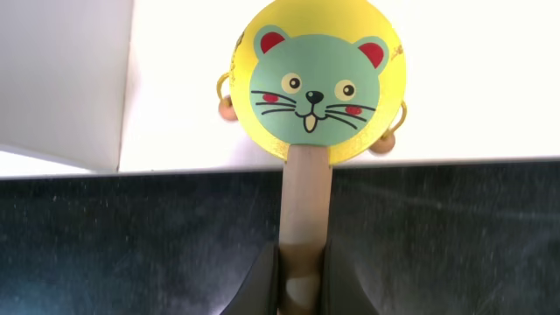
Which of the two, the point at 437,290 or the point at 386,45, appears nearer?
the point at 386,45

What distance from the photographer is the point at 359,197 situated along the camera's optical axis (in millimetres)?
250

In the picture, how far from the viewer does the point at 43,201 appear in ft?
0.84

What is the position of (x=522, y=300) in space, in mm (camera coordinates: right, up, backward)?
(200, -115, -233)

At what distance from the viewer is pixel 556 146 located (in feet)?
0.55

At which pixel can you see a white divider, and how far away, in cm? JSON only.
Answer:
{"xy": [60, 79], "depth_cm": 12.8}

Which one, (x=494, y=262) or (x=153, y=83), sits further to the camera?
(x=494, y=262)

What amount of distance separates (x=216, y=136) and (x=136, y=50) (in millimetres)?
80

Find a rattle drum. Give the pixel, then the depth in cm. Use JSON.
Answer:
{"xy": [312, 83], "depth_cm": 8.0}

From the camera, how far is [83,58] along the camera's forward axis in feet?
0.47

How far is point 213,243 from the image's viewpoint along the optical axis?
9.67 inches

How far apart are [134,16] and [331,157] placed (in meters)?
0.18

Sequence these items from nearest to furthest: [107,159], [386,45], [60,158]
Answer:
[386,45] < [60,158] < [107,159]

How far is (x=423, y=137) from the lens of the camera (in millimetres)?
169

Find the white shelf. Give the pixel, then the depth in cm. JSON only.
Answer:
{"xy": [175, 131], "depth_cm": 17.1}

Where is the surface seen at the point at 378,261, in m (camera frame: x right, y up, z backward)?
(0.084, -0.085, -0.240)

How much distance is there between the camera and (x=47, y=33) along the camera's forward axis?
122 millimetres

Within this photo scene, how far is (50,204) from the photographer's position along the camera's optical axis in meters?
0.25

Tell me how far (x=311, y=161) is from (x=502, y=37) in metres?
0.18

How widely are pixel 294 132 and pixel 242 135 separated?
0.09 metres
